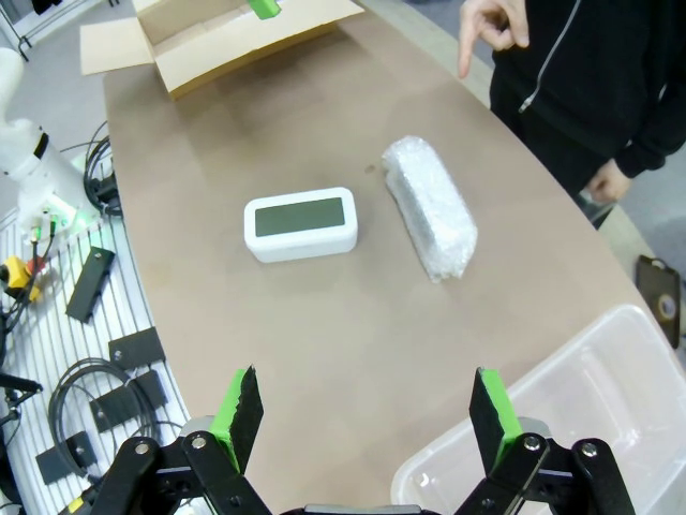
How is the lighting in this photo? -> Bright and fairly even, with soft shadows.
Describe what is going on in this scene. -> A gripper with black and green fingers faces a brown tabletop holding a white device with a blank screen, a bundle in bubble wrap, an open cardboard box and a clear plastic bin. A person in dark clothing stands beside the table with one hand pointing down. Part of a white robot arm, cables and black plates are on the left.
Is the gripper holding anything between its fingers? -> No, there is nothing between the gripper's fingers.
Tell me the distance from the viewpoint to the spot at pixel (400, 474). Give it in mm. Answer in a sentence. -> It's about 310 millimetres away.
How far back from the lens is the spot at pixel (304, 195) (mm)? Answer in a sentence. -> It's about 432 millimetres away.
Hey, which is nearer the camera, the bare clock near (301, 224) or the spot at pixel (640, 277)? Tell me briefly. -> Closer: the bare clock near (301, 224)
